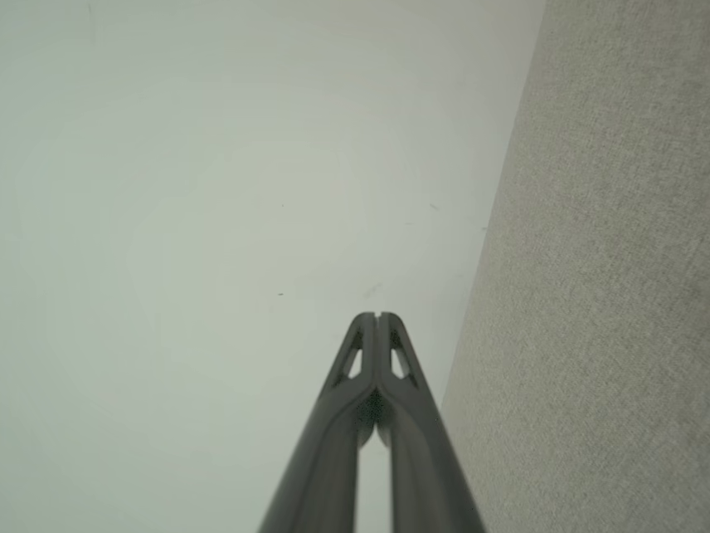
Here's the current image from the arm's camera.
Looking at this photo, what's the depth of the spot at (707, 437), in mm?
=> roughly 121 millimetres
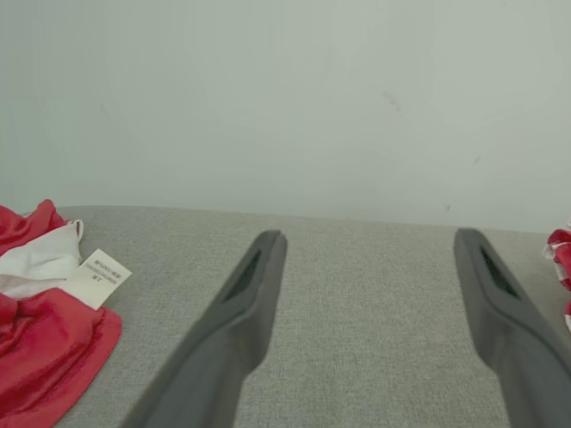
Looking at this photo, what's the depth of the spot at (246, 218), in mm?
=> roughly 445 millimetres
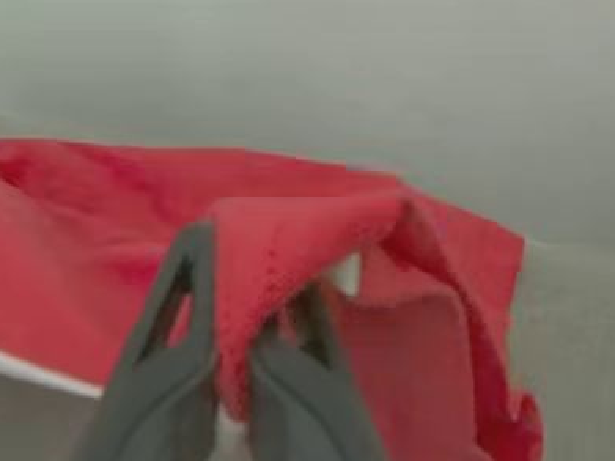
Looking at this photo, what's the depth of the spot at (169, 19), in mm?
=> roughly 646 millimetres
